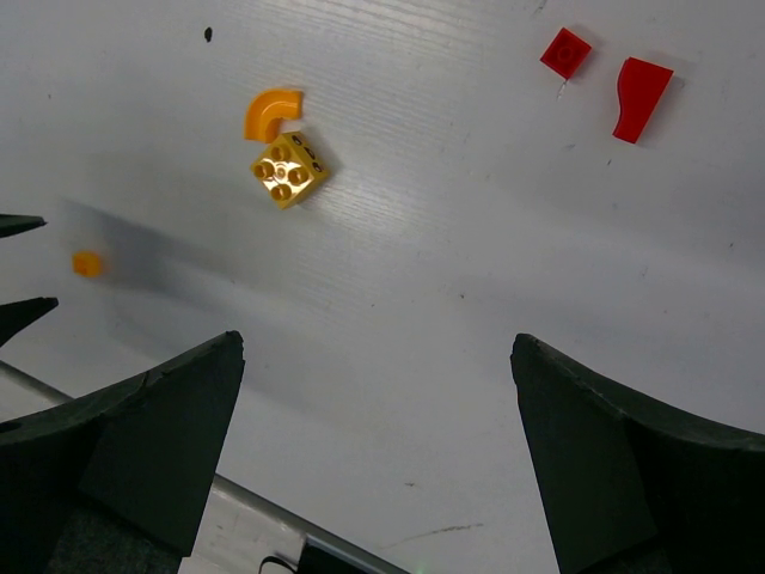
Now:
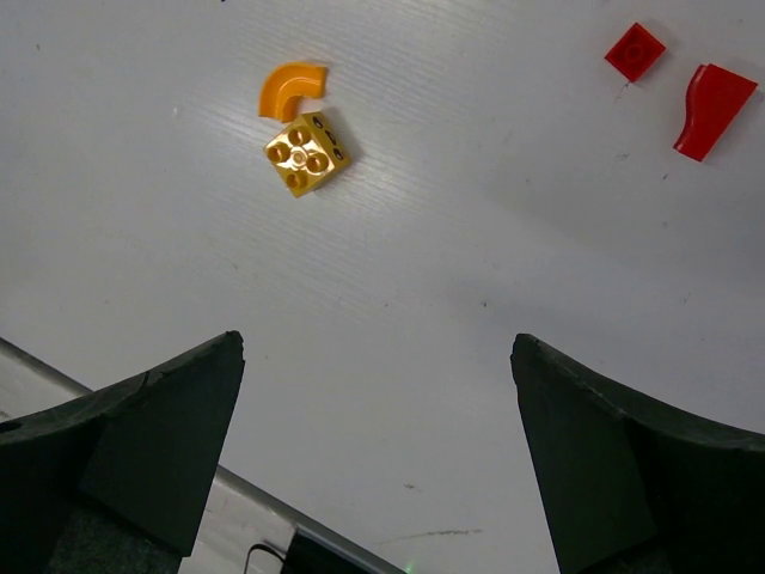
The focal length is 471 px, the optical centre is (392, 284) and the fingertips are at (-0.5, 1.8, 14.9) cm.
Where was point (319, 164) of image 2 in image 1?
[300, 177]
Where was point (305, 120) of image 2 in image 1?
[285, 138]
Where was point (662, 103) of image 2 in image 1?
[597, 96]
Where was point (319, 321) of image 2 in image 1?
[312, 326]
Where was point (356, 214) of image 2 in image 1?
[338, 222]
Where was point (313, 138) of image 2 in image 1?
[293, 154]
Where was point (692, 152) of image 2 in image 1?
[627, 137]
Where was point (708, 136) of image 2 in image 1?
[638, 122]
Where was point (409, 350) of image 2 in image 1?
[398, 348]
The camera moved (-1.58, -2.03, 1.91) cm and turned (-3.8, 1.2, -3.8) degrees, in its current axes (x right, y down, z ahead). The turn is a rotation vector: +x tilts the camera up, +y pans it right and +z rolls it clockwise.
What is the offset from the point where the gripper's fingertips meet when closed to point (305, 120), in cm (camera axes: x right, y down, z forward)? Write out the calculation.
Same point in image 1: (285, 138)
Lens distortion: small
Without the rotation = (285, 138) rotated by (3.8, -1.2, 3.8) degrees = (283, 95)
Parallax in y = 95 - 120 = -25 px
Pixels from centre = 95 - 284 = -189 px
Depth = (focal length * move down - pixels from centre * move ahead) / parallax = (471 * (-2.03) - (-189) * 1.91) / (-25) = (-956.13 - (-360.99)) / (-25) = -595.14 / (-25) = 23.8 cm
Right of the camera = (x - centre x) * depth / focal length = (305 - 392) * 23.8 / 471 = -4.4 cm
Down from the camera = (y - centre y) * depth / focal length = (120 - 284) * 23.8 / 471 = -8.3 cm
From the fingertips = (right, down, depth) - fingertips = (-4.4, -8.3, 23.8) - (-0.5, 1.8, 14.9) = (-3.9, -10.1, 8.9) cm
If I closed now, would that point be between the fingertips? no
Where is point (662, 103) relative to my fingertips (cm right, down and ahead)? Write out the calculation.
Same point in image 1: (597, 96)
Lens distortion: small
Without the rotation = (597, 96) rotated by (3.8, -1.2, 3.8) degrees = (604, 75)
Parallax in x = 604 - 662 = -58 px
Pixels from centre = 604 - 392 = 212 px
Depth = (focal length * move right - pixels from centre * move ahead) / parallax = (471 * (-1.58) - 212 * 1.91) / (-58) = (-744.18 - 404.92) / (-58) = -1149.1 / (-58) = 19.8 cm
Right of the camera ~ 11.5 cm
Down from the camera ~ -7.7 cm
From the fingertips = (right, down, depth) - fingertips = (11.5, -7.7, 19.8) - (-0.5, 1.8, 14.9) = (12.0, -9.5, 4.9) cm
If I closed now, would that point be between the fingertips? no
